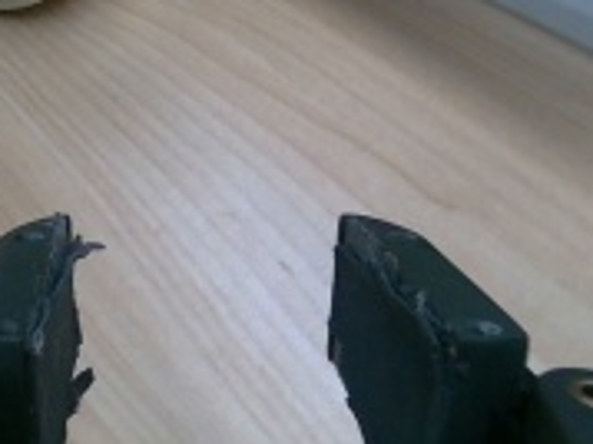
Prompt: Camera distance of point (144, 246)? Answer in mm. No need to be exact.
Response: 219

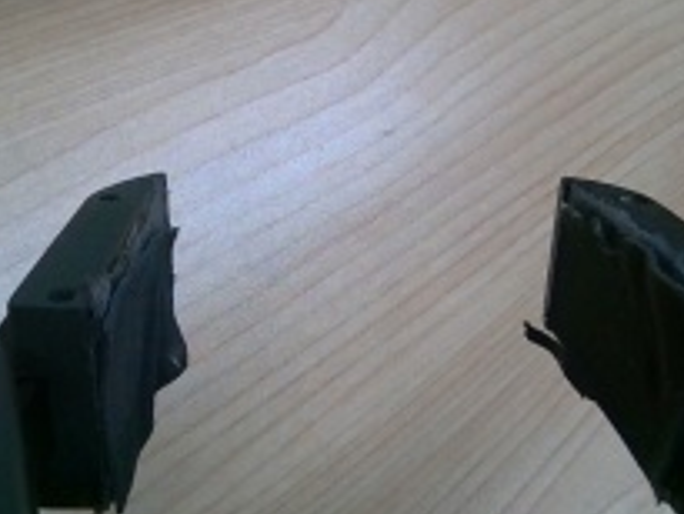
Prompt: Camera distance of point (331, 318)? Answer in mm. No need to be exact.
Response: 163

